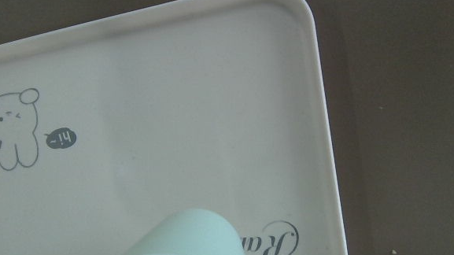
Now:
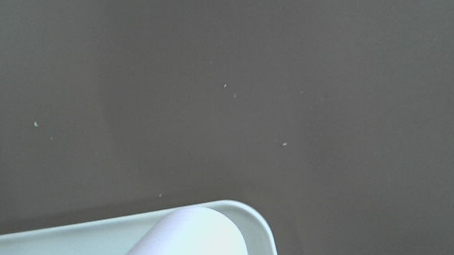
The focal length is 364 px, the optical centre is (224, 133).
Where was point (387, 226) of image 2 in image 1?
[449, 10]
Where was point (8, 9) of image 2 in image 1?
out of view
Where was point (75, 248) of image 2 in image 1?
[80, 63]
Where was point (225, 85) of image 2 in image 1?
out of view
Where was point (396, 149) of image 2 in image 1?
out of view
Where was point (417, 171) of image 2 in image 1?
out of view
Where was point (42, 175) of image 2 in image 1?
out of view
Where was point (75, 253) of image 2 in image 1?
[79, 69]
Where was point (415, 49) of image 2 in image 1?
out of view
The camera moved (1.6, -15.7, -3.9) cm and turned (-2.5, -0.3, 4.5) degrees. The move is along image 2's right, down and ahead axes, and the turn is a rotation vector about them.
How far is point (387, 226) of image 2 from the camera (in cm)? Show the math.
In image 1: (449, 10)
Lens distortion: small
Corrected for the turn = (449, 10) rotated by (2.5, 0.3, -4.5) degrees = (444, -26)
Parallax in y = -26 - 226 = -252 px
Pixels from centre = -26 - 133 = -159 px
Depth = (focal length · move down - pixels from centre · move ahead) / parallax = (364 · (-15.7) - (-159) · (-3.9)) / (-252) = (-5714.8 - 620.1) / (-252) = -6334.9 / (-252) = 25.1 cm
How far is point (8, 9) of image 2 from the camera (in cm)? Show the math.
In image 1: out of view, so can't triangulate
Estimated depth ≈ 31.0 cm
